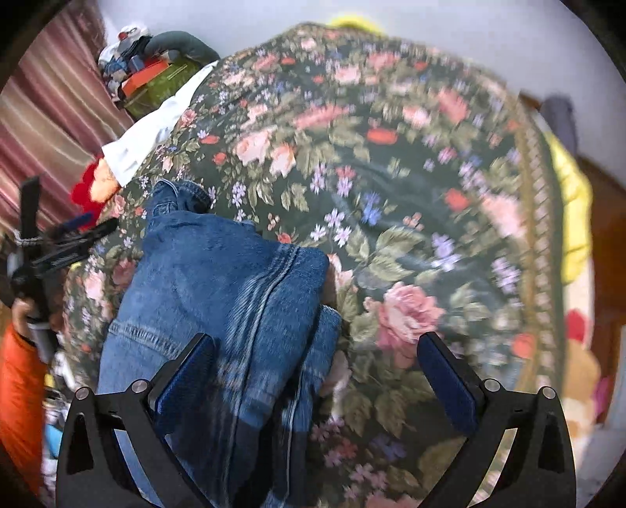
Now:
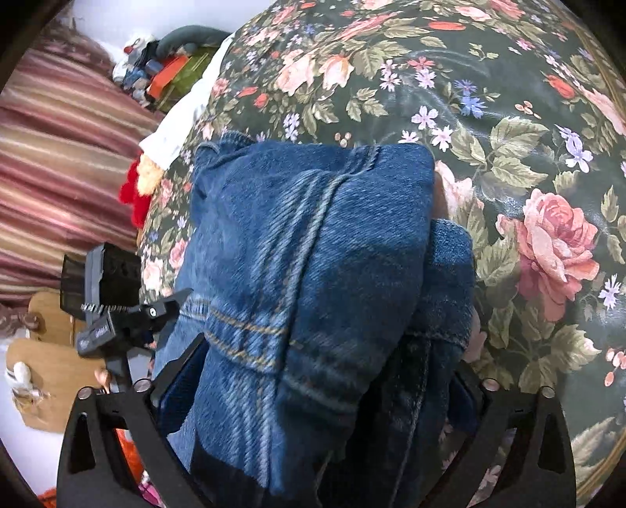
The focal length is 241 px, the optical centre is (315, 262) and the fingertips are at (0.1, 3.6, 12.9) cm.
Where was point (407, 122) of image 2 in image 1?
[321, 219]
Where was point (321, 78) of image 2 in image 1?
[270, 162]
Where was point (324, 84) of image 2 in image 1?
[271, 169]
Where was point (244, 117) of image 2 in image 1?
[202, 166]
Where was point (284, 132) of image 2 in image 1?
[232, 197]
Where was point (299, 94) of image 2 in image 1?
[250, 168]
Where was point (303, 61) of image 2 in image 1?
[261, 138]
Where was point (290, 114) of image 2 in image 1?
[240, 183]
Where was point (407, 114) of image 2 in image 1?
[322, 213]
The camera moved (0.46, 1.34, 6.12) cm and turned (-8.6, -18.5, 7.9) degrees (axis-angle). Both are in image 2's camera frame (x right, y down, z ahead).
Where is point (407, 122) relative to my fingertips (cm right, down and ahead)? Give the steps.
In image 1: (321, 219)
Lens distortion: too large to triangulate
Estimated depth ≈ 11.2 cm
Right of the camera ≈ 5.2 cm
Down from the camera ≈ -7.9 cm
Offset = (right, down, depth) − fingertips = (5.2, -7.9, 11.2) − (0.1, 3.6, 12.9) = (5.1, -11.5, -1.7) cm
Between the fingers? no
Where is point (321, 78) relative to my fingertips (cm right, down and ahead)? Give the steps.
In image 1: (270, 162)
Lens distortion: too large to triangulate
Estimated depth ≈ 14.5 cm
Right of the camera ≈ 0.4 cm
Down from the camera ≈ -14.2 cm
Offset = (right, down, depth) − fingertips = (0.4, -14.2, 14.5) − (0.1, 3.6, 12.9) = (0.3, -17.8, 1.6) cm
Between the fingers? no
